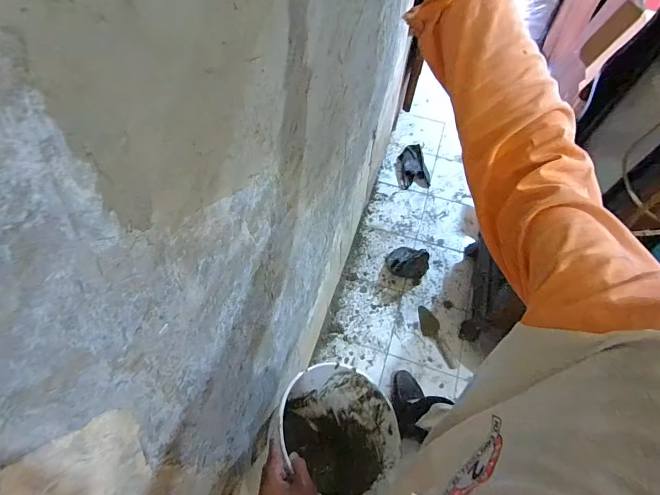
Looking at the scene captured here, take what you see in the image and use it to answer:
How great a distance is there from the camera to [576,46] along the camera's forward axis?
1746 millimetres

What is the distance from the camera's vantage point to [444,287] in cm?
170.2

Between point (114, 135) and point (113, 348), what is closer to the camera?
point (114, 135)

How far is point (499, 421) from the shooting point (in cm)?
29.7

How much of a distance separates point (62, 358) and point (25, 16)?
195 mm

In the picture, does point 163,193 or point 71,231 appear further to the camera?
point 163,193

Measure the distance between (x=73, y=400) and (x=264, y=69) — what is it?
352 mm

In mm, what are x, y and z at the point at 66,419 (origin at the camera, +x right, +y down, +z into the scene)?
(-186, 122, 250)

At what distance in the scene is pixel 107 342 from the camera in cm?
27.1

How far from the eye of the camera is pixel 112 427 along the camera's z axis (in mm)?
304

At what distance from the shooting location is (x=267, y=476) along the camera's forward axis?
512mm

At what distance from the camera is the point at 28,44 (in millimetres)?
165

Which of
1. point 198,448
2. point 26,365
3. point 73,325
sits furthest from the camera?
point 198,448

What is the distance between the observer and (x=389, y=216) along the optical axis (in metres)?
1.919

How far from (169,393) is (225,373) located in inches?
6.07

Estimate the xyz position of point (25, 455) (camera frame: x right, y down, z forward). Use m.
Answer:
(-0.193, 0.132, 0.224)

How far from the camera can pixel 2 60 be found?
0.158 meters

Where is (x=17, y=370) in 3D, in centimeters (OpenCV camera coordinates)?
(-17.9, 7.1, 20.3)

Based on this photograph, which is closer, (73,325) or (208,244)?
(73,325)

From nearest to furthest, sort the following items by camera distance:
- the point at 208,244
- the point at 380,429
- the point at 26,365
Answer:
the point at 26,365
the point at 208,244
the point at 380,429

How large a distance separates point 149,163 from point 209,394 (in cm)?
36.4

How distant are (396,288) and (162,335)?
4.720ft

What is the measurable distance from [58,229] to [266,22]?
0.947 ft
